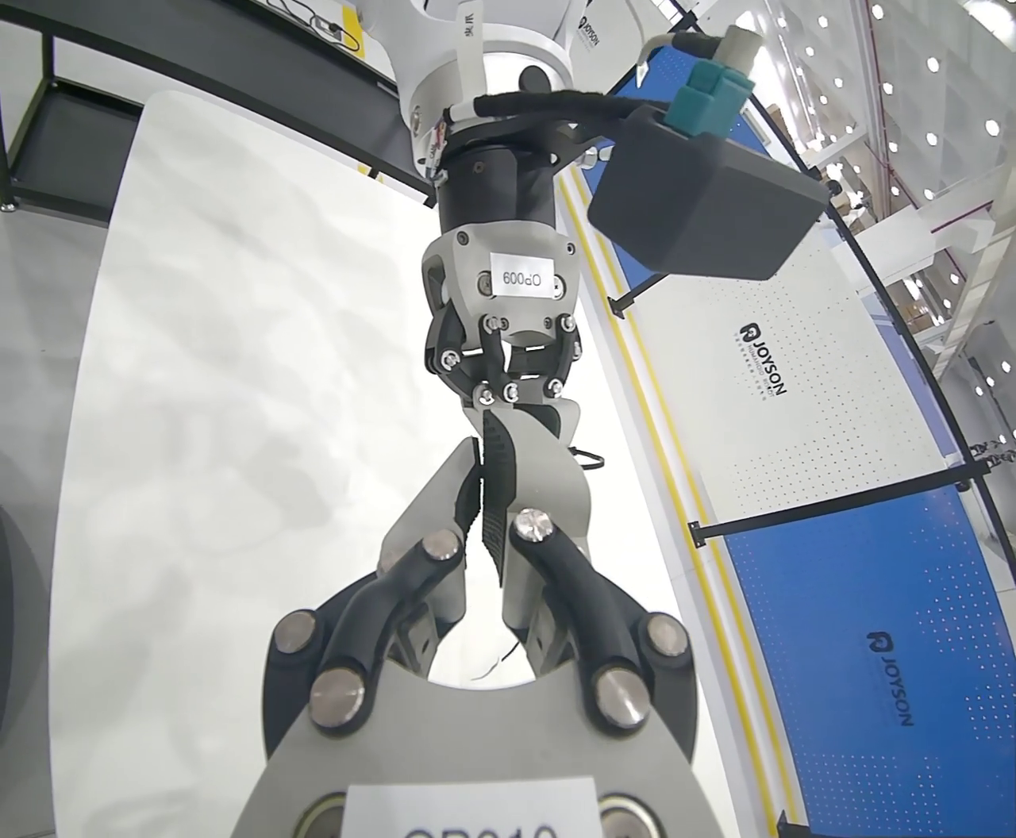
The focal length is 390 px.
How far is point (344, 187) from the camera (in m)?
0.39
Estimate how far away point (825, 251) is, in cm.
117.8
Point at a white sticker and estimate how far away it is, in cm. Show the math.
Position in the image: (527, 807)
Edge pixels: (344, 807), (598, 807)
Span in pixels = 598 - 344 = 254 px
Real span ~ 3.2 cm
Distance = focal length * real span / span in pixels = 390 * 3.2 / 254 = 4.9 cm
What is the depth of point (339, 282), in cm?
34.0
